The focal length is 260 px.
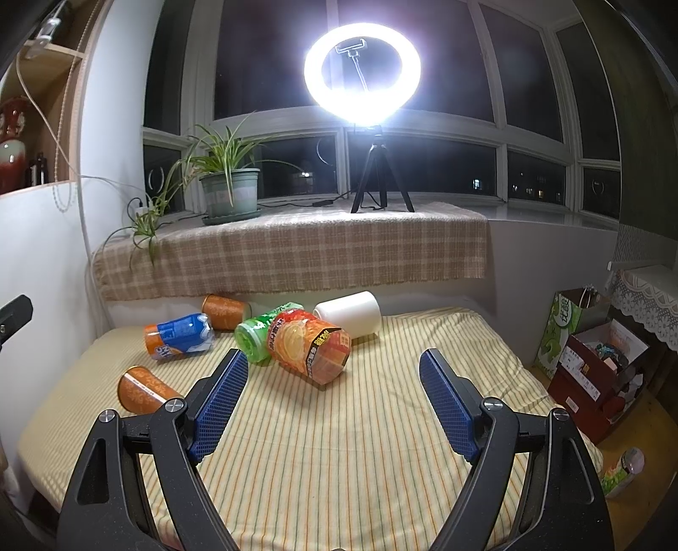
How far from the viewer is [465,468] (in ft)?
0.602

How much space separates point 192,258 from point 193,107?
0.985 m

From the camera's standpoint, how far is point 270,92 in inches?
37.65

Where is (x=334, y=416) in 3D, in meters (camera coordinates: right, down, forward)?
(0.001, 0.158, 0.278)

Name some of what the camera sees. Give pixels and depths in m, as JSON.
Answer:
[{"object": "white cup", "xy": [350, 314], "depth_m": 0.399}]

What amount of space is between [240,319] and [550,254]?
2.386 ft

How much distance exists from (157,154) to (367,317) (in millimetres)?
1018

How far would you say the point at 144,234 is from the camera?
0.405 meters

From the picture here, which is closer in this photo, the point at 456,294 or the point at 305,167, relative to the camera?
the point at 456,294

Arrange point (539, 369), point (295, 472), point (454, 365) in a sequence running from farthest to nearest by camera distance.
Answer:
point (539, 369) → point (454, 365) → point (295, 472)

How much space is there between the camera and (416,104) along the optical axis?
102.2 centimetres

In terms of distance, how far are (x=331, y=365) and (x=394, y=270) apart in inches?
9.20

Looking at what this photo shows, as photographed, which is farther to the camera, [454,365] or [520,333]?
[520,333]

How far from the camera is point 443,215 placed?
467 millimetres

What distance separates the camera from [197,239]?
17.57 inches

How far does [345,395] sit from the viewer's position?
31.0 centimetres

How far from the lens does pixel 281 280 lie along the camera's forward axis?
47.9cm

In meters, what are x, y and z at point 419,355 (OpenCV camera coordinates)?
(0.127, 0.110, 0.365)
